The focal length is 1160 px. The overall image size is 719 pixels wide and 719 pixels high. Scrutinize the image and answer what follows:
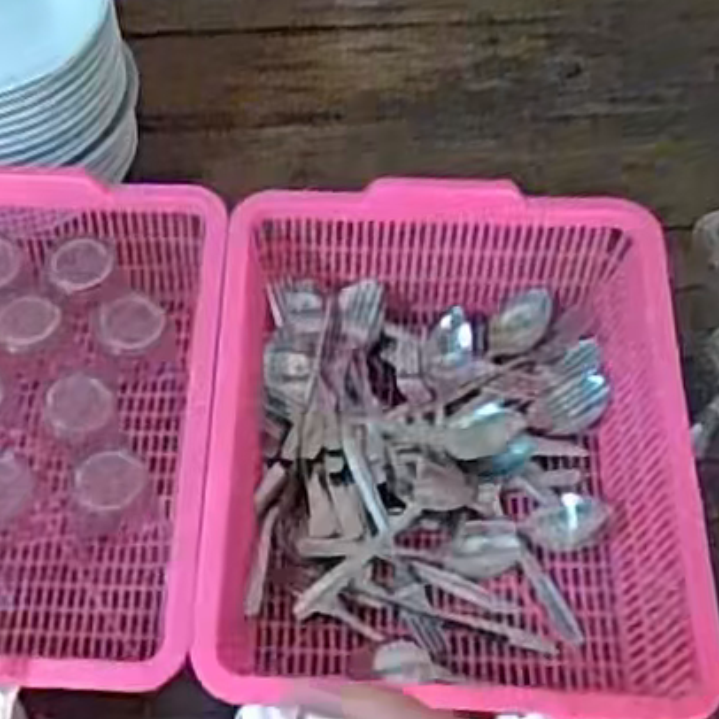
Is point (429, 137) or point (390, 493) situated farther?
point (429, 137)

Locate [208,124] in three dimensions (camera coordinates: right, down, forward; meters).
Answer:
(-0.140, -0.215, 1.074)

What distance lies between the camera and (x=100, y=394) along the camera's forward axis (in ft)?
2.585

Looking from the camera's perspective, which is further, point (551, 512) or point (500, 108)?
point (500, 108)

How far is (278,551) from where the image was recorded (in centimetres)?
79.7

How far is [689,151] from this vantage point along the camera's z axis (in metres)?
1.118

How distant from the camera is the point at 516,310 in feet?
3.000

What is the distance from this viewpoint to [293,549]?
0.794 meters

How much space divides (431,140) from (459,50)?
4.19 inches

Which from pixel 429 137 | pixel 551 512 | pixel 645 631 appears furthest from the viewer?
pixel 429 137

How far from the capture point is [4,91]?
919 millimetres

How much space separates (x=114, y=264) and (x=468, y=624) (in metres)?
0.359

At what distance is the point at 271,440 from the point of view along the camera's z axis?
2.740ft

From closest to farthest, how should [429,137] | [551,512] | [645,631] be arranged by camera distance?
[645,631] → [551,512] → [429,137]

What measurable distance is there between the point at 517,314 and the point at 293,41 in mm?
399

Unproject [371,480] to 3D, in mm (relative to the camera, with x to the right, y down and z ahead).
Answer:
(8, 86, 822)

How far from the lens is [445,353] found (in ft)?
2.899

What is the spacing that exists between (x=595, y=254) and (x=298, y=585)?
0.339 meters

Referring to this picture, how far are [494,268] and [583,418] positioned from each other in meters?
0.133

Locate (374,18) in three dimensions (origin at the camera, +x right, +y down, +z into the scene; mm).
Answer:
(13, -331, 1163)

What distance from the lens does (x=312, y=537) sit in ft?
2.625

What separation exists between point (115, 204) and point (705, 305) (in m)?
0.454

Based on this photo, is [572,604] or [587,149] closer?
[572,604]
